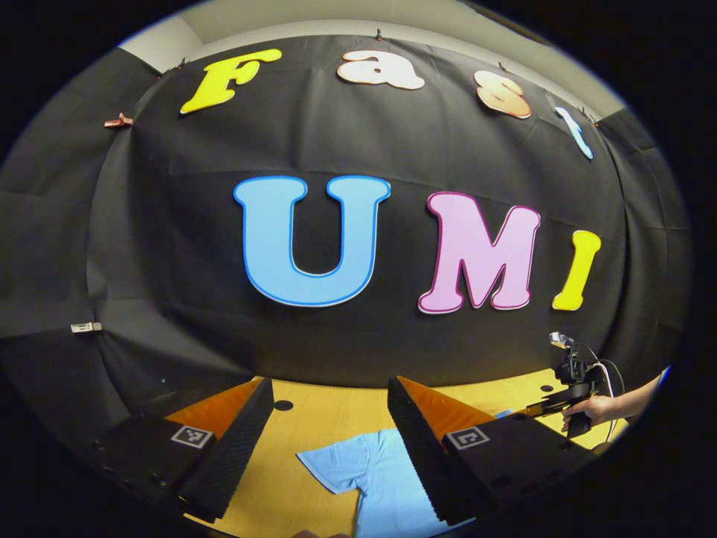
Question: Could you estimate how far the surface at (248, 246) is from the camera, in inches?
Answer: around 18.5 in

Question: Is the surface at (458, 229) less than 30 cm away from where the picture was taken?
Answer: no

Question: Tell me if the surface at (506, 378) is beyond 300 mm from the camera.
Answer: yes

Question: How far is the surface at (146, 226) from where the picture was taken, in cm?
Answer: around 43.7 cm

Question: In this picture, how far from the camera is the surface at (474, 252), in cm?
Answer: around 51.8 cm

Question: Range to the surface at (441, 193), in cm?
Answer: around 48.4 cm

